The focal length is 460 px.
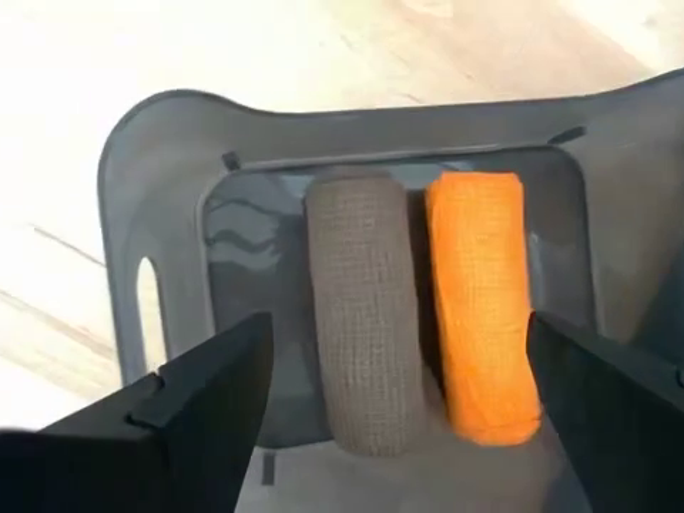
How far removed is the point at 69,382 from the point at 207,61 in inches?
5.54

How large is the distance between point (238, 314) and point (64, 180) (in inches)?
3.37

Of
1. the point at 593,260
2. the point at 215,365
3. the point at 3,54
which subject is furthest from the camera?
the point at 593,260

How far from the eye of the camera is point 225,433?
7.9 cm

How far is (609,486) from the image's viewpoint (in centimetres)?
7.7

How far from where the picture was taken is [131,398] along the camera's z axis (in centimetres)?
6.7

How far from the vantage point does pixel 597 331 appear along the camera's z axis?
0.219m

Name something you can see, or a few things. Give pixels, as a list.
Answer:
- grey tray (166, 173)

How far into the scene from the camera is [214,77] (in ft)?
0.631

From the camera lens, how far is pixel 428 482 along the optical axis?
213mm

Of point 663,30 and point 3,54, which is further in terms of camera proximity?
point 663,30

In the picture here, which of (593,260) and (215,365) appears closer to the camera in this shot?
(215,365)

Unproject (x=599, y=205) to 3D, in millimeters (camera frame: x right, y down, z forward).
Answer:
(124, -24, 217)

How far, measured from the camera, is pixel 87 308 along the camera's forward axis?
189 mm

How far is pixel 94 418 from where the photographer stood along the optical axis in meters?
0.062

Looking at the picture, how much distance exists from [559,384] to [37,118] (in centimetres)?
20.2

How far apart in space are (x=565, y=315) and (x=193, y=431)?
0.644ft

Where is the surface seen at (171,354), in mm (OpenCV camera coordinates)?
(-69, 40, 193)
